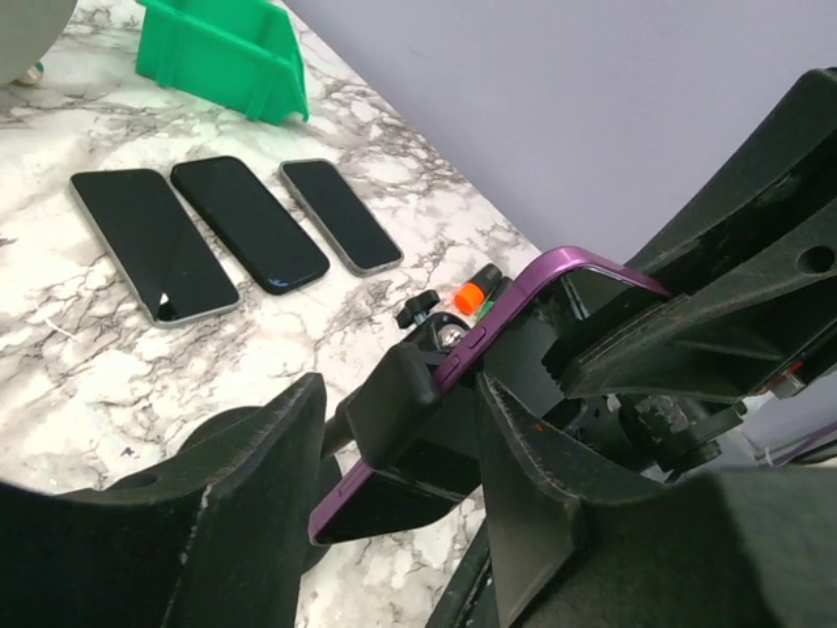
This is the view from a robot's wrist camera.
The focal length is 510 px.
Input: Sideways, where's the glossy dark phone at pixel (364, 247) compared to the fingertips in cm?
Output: left 5.2
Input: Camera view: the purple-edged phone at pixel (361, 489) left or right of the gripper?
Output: left
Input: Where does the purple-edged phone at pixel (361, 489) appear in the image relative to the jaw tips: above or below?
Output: below
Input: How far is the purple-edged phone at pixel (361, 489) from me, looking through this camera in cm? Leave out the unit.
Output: 16.8
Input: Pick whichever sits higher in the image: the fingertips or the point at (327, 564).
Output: the fingertips
